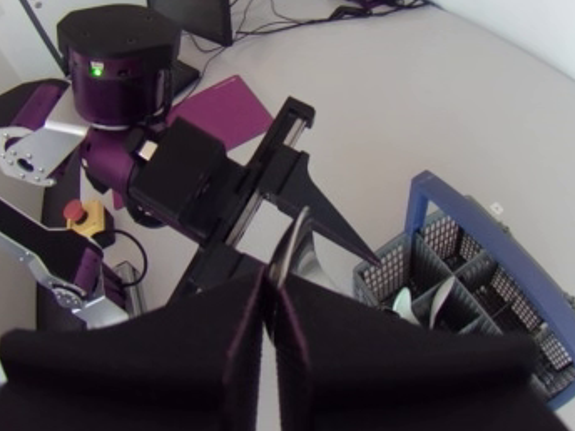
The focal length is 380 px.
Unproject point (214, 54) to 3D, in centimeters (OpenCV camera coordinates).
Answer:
(-19.9, -44.1, 96.3)

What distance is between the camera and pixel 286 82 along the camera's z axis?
784mm

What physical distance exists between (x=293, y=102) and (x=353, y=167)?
0.370m

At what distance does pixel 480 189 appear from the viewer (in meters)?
0.501

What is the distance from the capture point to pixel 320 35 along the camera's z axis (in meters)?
0.879

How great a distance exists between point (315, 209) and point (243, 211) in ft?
0.136

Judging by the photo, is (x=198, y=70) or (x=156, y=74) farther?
(x=198, y=70)

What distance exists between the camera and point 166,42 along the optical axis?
166mm

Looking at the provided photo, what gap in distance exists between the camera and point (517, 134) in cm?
53.9

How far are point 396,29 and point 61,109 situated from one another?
2.741 ft

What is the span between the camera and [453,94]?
631 millimetres

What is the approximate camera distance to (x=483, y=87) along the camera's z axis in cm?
62.2

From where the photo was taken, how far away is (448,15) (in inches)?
31.77

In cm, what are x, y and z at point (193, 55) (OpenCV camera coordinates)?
(-27.1, -45.5, 99.9)

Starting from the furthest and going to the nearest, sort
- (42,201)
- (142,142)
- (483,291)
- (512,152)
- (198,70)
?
(42,201) → (198,70) → (512,152) → (483,291) → (142,142)

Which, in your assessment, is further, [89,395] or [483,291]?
[483,291]

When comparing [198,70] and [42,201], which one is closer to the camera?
[198,70]

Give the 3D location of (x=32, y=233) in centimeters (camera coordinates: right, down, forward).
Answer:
(-29.4, 2.7, 37.0)

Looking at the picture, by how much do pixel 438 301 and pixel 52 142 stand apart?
1.075 ft

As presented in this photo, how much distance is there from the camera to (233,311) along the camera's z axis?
2.84 inches

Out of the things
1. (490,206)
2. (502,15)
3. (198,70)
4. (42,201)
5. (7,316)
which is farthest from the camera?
(42,201)

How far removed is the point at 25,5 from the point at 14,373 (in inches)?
113.03

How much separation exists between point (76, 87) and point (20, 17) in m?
2.722
